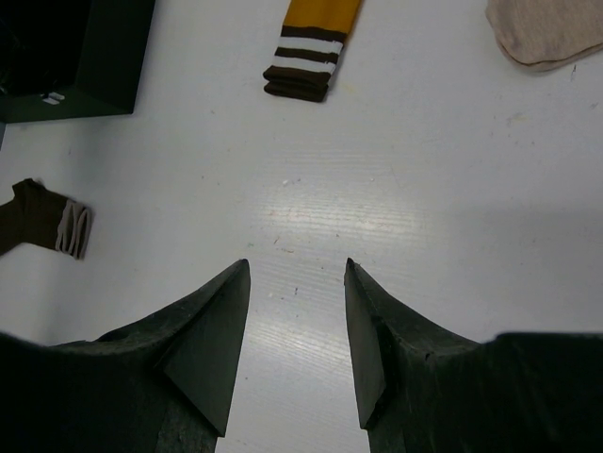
**To stop the striped cuff at column 306, row 56 from being pushed sideways into the beige sock at column 543, row 35, which side of the striped cuff at column 306, row 56 should a stopper go on, left or right, as the camera sees it?**
right

**If we want the beige sock at column 543, row 35 and the striped cuff at column 306, row 56 less likely to touch, which way should the beige sock at column 543, row 35 be nudged sideways in the picture, right or left?**
right

